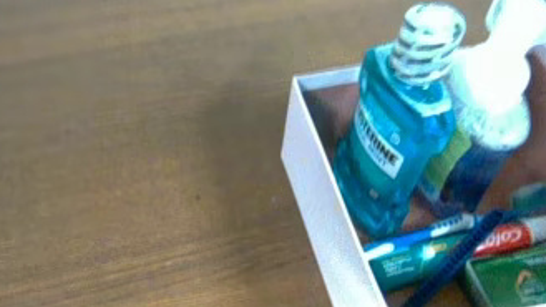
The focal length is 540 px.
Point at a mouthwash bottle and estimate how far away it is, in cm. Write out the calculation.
Position in the image: (402, 126)
Edges: (357, 106), (451, 133)
Apparent span = √((451 - 357)² + (133 - 106)²) = 98 px
Physical span ≈ 6.1 cm
Distance = focal length × physical span / apparent span = 540 × 6.1 / 98 = 33.6 cm
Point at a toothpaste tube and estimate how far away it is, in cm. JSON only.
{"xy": [405, 266], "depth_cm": 38.2}
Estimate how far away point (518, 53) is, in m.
0.315
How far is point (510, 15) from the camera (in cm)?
30.1
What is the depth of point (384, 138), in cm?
33.5
